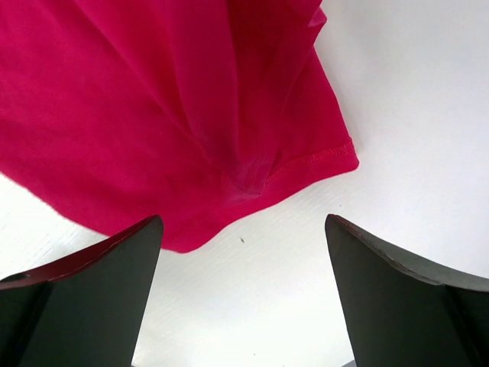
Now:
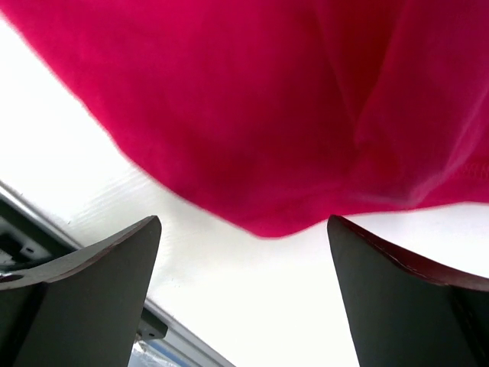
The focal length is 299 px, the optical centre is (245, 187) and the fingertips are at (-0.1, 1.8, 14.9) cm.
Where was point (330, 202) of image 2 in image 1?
[223, 210]
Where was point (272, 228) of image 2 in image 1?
[189, 242]
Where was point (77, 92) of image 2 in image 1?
[22, 182]
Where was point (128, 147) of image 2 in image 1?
[66, 211]
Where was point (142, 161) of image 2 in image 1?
[78, 218]
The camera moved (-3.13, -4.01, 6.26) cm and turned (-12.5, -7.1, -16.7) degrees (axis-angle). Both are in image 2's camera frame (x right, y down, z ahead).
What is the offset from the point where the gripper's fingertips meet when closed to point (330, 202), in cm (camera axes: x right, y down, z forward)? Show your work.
In image 1: (223, 210)
Lens distortion: small
Without the rotation = (223, 210) rotated by (12.5, 7.1, 16.7) degrees = (264, 143)
Disparity in x = 264 - 330 = -66 px
Pixels from centre = 264 - 245 = 19 px
Depth = (focal length × move right - pixels from centre × move ahead) / disparity = (299 × (-3.13) - 19 × 6.26) / (-66) = (-935.87 - 118.94) / (-66) = -1054.81 / (-66) = 16.0 cm
Right of the camera = (x - centre x) × depth / focal length = (330 - 245) × 16.0 / 299 = 4.5 cm
Down from the camera = (y - centre y) × depth / focal length = (202 - 187) × 16.0 / 299 = 0.8 cm
From the fingertips = (right, down, depth) - fingertips = (4.5, 0.8, 16.0) - (-0.1, 1.8, 14.9) = (4.6, -1.0, 1.1) cm
Between the fingers? maybe
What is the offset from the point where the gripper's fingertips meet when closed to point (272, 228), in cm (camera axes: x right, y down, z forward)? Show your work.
In image 1: (189, 242)
Lens distortion: small
Without the rotation = (189, 242) rotated by (12.5, 7.1, 16.7) degrees = (223, 164)
Disparity in y = 164 - 228 = -64 px
Pixels from centre = 164 - 187 = -23 px
Depth = (focal length × move down - pixels from centre × move ahead) / disparity = (299 × (-4.01) - (-23) × 6.26) / (-64) = (-1198.99 - (-143.98)) / (-64) = -1055.01 / (-64) = 16.5 cm
Right of the camera = (x - centre x) × depth / focal length = (272 - 245) × 16.5 / 299 = 1.5 cm
Down from the camera = (y - centre y) × depth / focal length = (228 - 187) × 16.5 / 299 = 2.3 cm
From the fingertips = (right, down, depth) - fingertips = (1.5, 2.3, 16.5) - (-0.1, 1.8, 14.9) = (1.6, 0.5, 1.6) cm
Between the fingers? maybe
